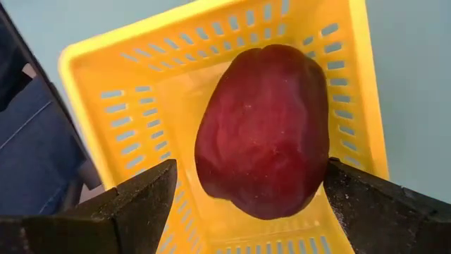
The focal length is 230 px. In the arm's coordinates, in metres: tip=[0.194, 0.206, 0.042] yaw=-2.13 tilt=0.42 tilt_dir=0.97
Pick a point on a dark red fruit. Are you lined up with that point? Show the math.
Dark red fruit: at (264, 130)
Where the gripper would land: (248, 166)
Gap right in the picture ≈ 0.010 m
Gap up in the picture ≈ 0.022 m
Picture right, in the arm's axes = (cos(yaw), sin(yaw)) = (cos(-2.13), sin(-2.13)) = (-0.531, -0.848)
Picture up, in the arm's axes = (-sin(yaw), cos(yaw)) = (0.848, -0.531)
Move = gap right × picture right + gap up × picture up = 0.010 × (-0.531, -0.848) + 0.022 × (0.848, -0.531) = (0.013, -0.020) m
New position = tip + move = (0.194, 0.206) + (0.013, -0.020) = (0.207, 0.186) m
Distance to move = √(0.013² + (-0.020)²) = 0.024 m
Lined up (within 0.02 m)? 0.024 ≥ 0.02, so no
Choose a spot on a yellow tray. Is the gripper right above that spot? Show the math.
Yellow tray: at (120, 106)
Where the gripper would land: (248, 166)
Gap right in the picture ≈ -0.075 m
Gap up in the picture ≈ 0.022 m
Picture right, in the arm's axes = (cos(yaw), sin(yaw)) = (cos(-2.13), sin(-2.13)) = (-0.531, -0.848)
Picture up, in the arm's axes = (-sin(yaw), cos(yaw)) = (0.848, -0.531)
Move = gap right × picture right + gap up × picture up = -0.075 × (-0.531, -0.848) + 0.022 × (0.848, -0.531) = (0.058, 0.052) m
New position = tip + move = (0.194, 0.206) + (0.058, 0.052) = (0.252, 0.258) m
Distance to move = √(0.058² + 0.052²) = 0.078 m
Lined up (within 0.02 m)? 0.078 ≥ 0.02, so no
